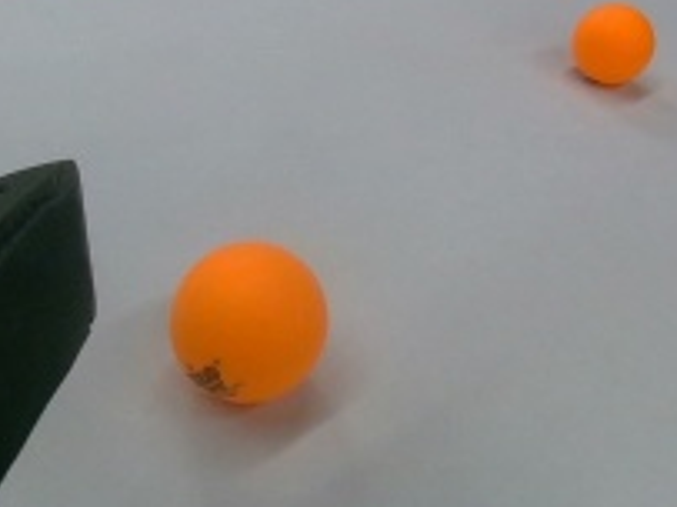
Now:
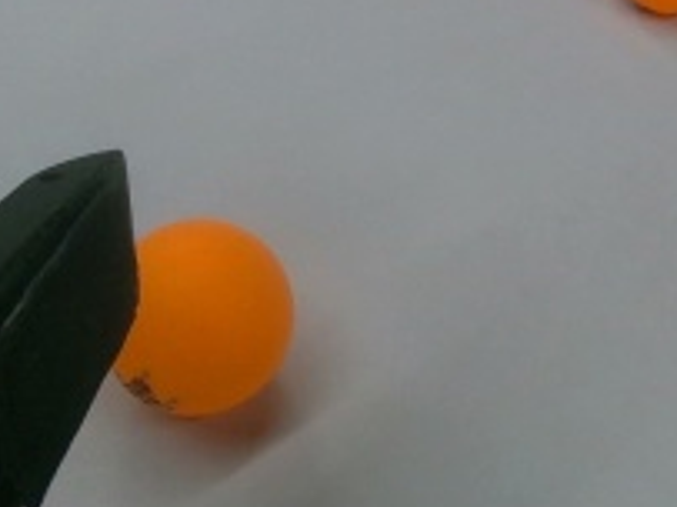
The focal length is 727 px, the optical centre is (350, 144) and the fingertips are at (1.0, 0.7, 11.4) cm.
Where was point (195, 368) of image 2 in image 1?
[255, 359]
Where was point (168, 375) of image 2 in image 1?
[234, 363]
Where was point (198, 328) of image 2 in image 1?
[258, 324]
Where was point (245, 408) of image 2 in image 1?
[289, 397]
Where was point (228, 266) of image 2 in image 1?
[279, 277]
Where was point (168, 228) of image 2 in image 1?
[228, 247]
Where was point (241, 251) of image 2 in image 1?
[288, 266]
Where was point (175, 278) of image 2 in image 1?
[236, 286]
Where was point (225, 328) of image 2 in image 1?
[279, 324]
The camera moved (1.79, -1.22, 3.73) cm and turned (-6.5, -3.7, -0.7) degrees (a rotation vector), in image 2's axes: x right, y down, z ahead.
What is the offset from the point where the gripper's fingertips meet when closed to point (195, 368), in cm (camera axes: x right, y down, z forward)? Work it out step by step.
Match in image 1: (255, 359)
Lens distortion: small
Without the rotation = (255, 359) rotated by (6.5, 3.7, 0.7) degrees = (302, 270)
Shift in x = 302 - 195 = 107 px
Pixels from centre = 302 - 350 = -48 px
Depth = (focal length · move right - pixels from centre · move ahead) / shift = (727 · 1.79 - (-48) · 3.73) / 107 = (1301.33 - (-179.04)) / 107 = 1480.37 / 107 = 13.8 cm
Right of the camera = (x - centre x) · depth / focal length = (195 - 350) · 13.8 / 727 = -2.9 cm
Down from the camera = (y - centre y) · depth / focal length = (368 - 144) · 13.8 / 727 = 4.3 cm
Offset = (right, down, depth) - fingertips = (-2.9, 4.3, 13.8) - (1.0, 0.7, 11.4) = (-3.9, 3.6, 2.4) cm
Between the fingers? no
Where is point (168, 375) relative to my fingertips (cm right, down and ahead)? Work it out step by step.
Match in image 1: (234, 363)
Lens distortion: small
Without the rotation = (234, 363) rotated by (6.5, 3.7, 0.7) degrees = (282, 273)
Shift in x = 282 - 168 = 114 px
Pixels from centre = 282 - 350 = -68 px
Depth = (focal length · move right - pixels from centre · move ahead) / shift = (727 · 1.79 - (-68) · 3.73) / 114 = (1301.33 - (-253.64)) / 114 = 1554.97 / 114 = 13.6 cm
Right of the camera = (x - centre x) · depth / focal length = (168 - 350) · 13.6 / 727 = -3.4 cm
Down from the camera = (y - centre y) · depth / focal length = (375 - 144) · 13.6 / 727 = 4.3 cm
Offset = (right, down, depth) - fingertips = (-3.4, 4.3, 13.6) - (1.0, 0.7, 11.4) = (-4.4, 3.6, 2.2) cm
Between the fingers? no
